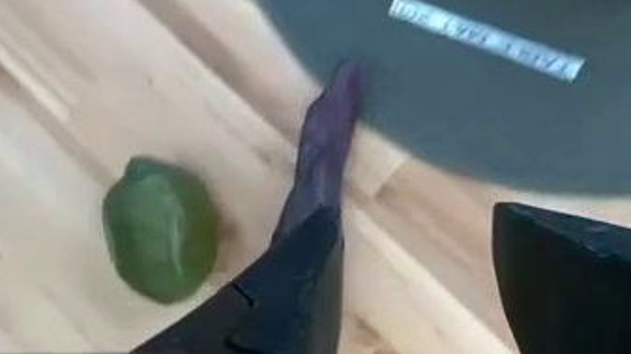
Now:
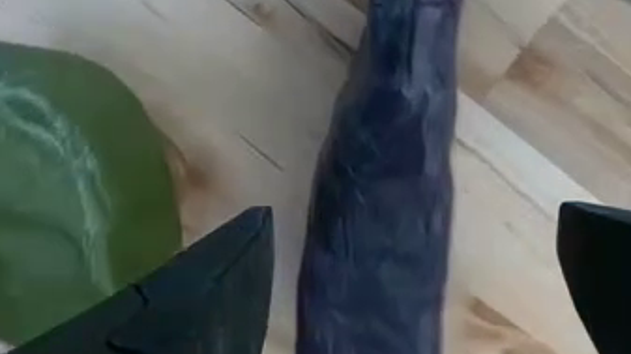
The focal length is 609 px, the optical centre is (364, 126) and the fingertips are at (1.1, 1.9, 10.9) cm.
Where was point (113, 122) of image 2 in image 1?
[193, 198]
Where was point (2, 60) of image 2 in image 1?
[155, 167]
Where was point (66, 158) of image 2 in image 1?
[170, 208]
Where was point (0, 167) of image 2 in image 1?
[146, 210]
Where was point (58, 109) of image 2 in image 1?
[172, 189]
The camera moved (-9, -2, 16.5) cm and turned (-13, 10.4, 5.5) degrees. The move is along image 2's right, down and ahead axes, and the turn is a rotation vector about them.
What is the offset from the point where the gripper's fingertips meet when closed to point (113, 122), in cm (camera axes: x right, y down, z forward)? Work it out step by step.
Same point in image 1: (193, 198)
Lens distortion: small
Without the rotation = (193, 198) rotated by (13, -10.4, -5.5) degrees = (68, 82)
Shift in x = 68 − 113 = -45 px
Pixels from centre = 68 − 364 = -296 px
Depth = (focal length × move right − pixels from centre × move ahead) ÷ shift = (609 × (-9) − (-296) × 16.5) ÷ (-45) = (-5481 − (-4884)) ÷ (-45) = -597 ÷ (-45) = 13.3 cm
Right of the camera = (x − centre x) × depth ÷ focal length = (113 − 364) × 13.3 ÷ 609 = -5.5 cm
Down from the camera = (y − centre y) × depth ÷ focal length = (122 − 126) × 13.3 ÷ 609 = -0.1 cm
From the fingertips = (right, down, depth) − fingertips = (-5.5, -0.1, 13.3) − (1.1, 1.9, 10.9) = (-6.6, -2.0, 2.4) cm
Between the fingers? no
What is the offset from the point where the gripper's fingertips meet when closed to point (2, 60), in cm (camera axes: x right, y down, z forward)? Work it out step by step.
Same point in image 1: (155, 167)
Lens distortion: small, but the point shifts too little to triangulate reliably
Depth ≈ 12.5 cm
Right of the camera = (x − centre x) × depth ÷ focal length = (2 − 364) × 12.5 ÷ 609 = -7.4 cm
Down from the camera = (y − centre y) × depth ÷ focal length = (60 − 126) × 12.5 ÷ 609 = -1.4 cm
From the fingertips = (right, down, depth) − fingertips = (-7.4, -1.4, 12.5) − (1.1, 1.9, 10.9) = (-8.5, -3.3, 1.6) cm
Between the fingers? no
